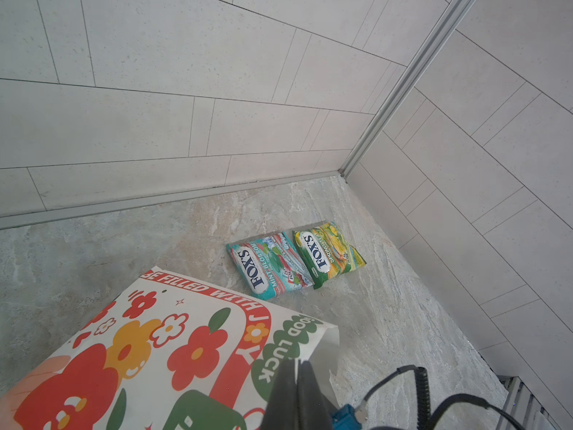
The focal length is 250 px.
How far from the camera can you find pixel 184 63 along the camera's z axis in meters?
0.391

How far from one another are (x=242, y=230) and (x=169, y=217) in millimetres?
149

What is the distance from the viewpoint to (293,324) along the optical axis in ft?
0.559

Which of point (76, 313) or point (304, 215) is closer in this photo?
point (76, 313)

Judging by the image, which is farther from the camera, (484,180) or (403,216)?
(403,216)

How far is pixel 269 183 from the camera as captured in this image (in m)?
0.682

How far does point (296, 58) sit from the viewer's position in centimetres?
48.7

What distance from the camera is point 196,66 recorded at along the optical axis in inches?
15.90

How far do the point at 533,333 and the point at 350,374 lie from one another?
0.512m

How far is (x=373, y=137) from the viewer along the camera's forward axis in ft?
2.683

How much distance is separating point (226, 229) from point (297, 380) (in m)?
0.473

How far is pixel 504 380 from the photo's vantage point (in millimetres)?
627

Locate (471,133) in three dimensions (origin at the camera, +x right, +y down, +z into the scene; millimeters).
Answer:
(464, -190, 618)

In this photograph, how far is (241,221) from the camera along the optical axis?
56.1 centimetres

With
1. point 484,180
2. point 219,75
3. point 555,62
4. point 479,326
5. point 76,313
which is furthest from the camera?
point 479,326

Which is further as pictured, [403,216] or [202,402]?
[403,216]

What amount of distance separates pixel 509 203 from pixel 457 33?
15.88 inches

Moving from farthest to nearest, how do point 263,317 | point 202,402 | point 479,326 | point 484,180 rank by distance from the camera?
point 479,326
point 484,180
point 263,317
point 202,402

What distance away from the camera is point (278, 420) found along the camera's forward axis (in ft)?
0.201

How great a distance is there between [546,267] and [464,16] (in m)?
0.579

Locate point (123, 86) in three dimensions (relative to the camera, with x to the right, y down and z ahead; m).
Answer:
(-0.235, -0.171, 0.371)

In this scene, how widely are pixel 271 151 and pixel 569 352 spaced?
2.720ft

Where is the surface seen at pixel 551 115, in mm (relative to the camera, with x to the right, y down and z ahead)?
(551, -193, 513)
